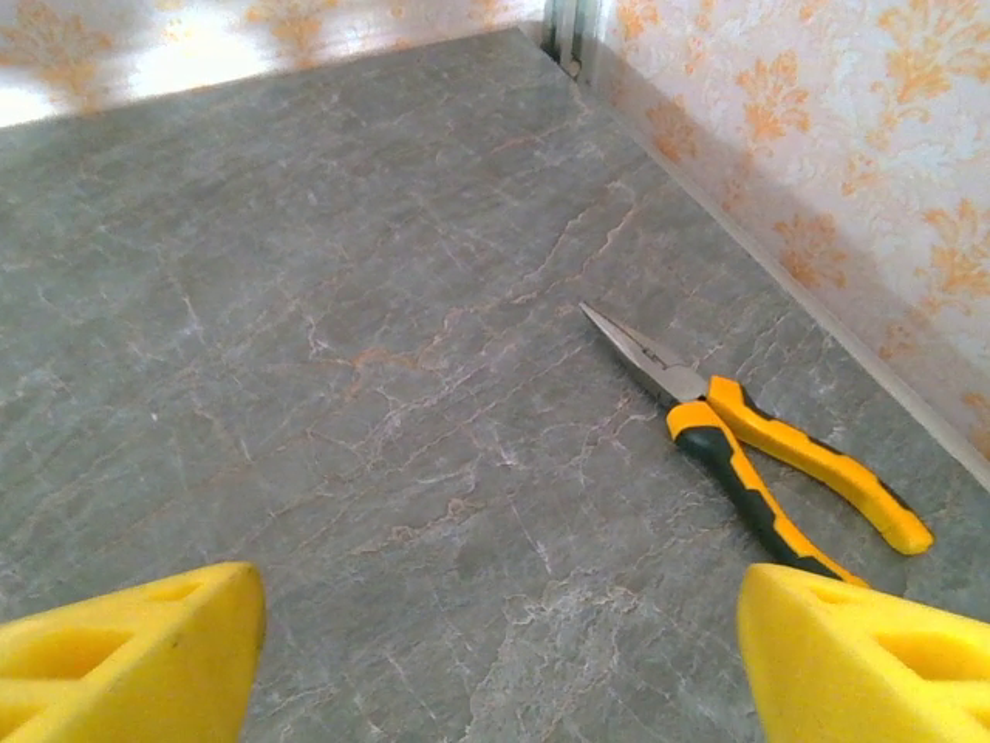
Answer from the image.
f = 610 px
Looking at the gripper, is the pliers off to its left or its right?
right

How far ahead of the fingertips is the pliers, measured along the gripper's pointing direction in cm? Digits only.
13.5

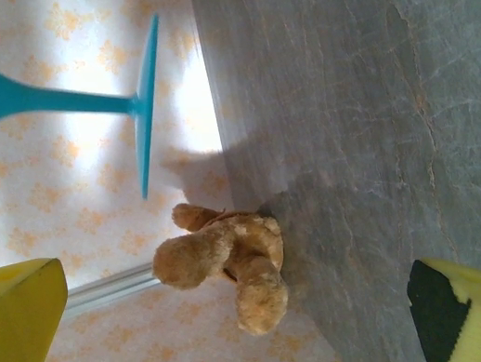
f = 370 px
How far ahead of the fingertips is the brown teddy bear, measured along the gripper's pointing direction in cm? Digits only.
30.4

